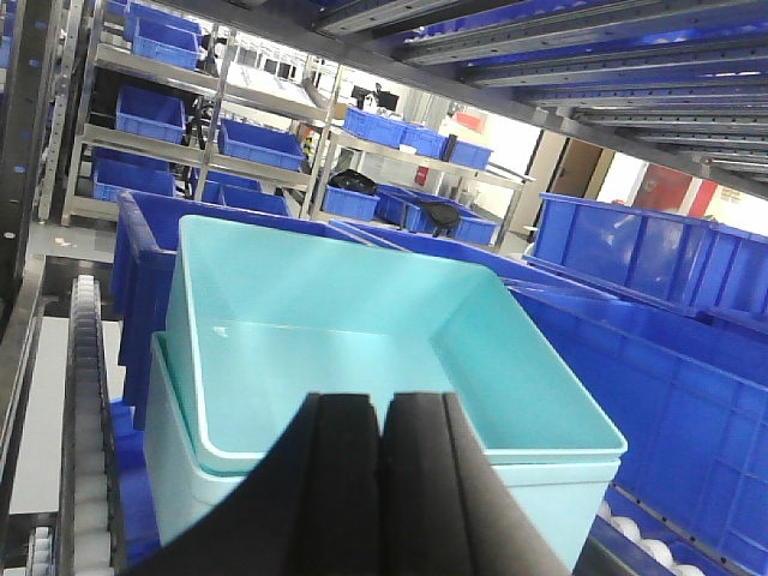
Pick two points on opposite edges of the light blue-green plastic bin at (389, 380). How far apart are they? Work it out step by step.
Actual size ≈ 34.4 cm
Edge pixels: (166, 325), (623, 439)
Size in the image = √((623 - 166)² + (439 - 325)²) = 471 px
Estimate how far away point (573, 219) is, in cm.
123.6
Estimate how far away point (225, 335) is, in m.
0.526
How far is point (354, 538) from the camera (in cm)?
8.0
